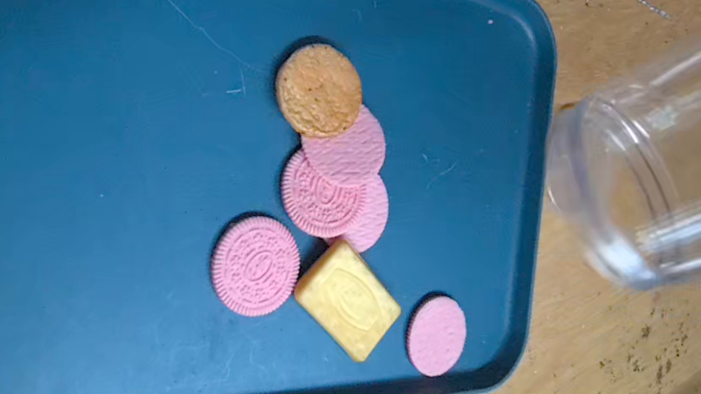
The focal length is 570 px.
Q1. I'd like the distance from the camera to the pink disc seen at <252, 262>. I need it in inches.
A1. 10

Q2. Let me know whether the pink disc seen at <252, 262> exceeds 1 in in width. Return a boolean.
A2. True

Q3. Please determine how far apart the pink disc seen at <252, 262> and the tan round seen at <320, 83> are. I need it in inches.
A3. 3

